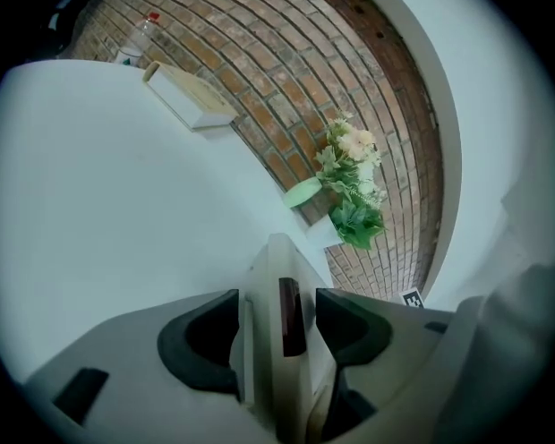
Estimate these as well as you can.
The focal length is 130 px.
Tell me which of the spot at (362, 225) and the spot at (257, 179) sits nearer to the lens. Answer: The spot at (257, 179)
What's the depth of the spot at (294, 102) in this frame? A rough figure will do. Answer: About 33 cm
Say how far the spot at (257, 231) is from the spot at (294, 102). A rough figure will do. Answer: About 40 cm
What distance is there between the spot at (292, 234) and the spot at (273, 127)? A rough figure will do. Answer: About 33 cm
How far does the spot at (292, 234) lie from the point of view of this shot? A rough figure will do. Answer: About 34 cm
Camera-to-spot at (273, 127) range? A rough figure will do. Answer: About 37 cm
How do the spot at (186, 220) and the spot at (257, 231) compare, which is closer to the camera? Answer: The spot at (186, 220)
Please estimate how far the spot at (257, 179) lies from the spot at (186, 220). A rough figure will do. Answer: About 24 cm
